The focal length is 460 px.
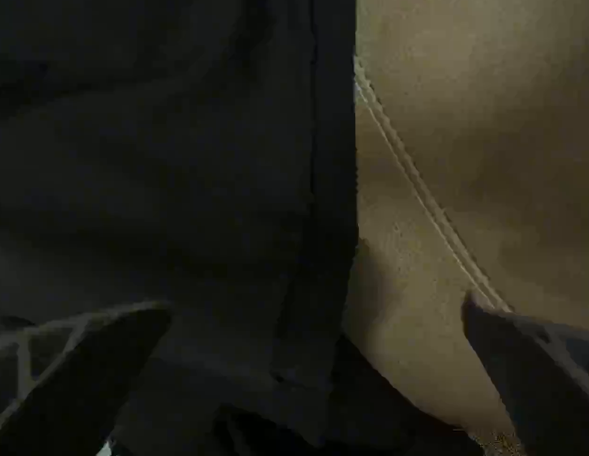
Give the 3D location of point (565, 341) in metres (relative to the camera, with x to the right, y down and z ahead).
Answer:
(0.050, 0.022, 0.081)

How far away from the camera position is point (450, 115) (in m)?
0.13

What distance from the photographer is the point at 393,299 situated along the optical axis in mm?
175

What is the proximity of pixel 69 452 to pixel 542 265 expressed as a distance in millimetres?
127

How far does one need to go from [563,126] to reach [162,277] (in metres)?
0.15

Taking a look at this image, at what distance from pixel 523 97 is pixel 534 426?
0.262ft

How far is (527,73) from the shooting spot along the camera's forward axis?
0.11 meters

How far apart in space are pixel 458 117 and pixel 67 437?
0.415 feet

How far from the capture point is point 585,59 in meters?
0.10

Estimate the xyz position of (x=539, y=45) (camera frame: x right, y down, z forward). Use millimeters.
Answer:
(61, -45, 105)

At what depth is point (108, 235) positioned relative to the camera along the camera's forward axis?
18.5 centimetres

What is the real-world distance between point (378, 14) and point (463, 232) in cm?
7.8

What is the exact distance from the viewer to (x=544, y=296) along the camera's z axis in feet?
0.43

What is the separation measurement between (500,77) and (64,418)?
0.13 m

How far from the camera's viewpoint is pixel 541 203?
0.399ft

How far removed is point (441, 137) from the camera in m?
0.14

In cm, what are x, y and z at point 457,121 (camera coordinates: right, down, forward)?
(4.9, -3.2, 13.3)

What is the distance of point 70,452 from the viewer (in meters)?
0.08
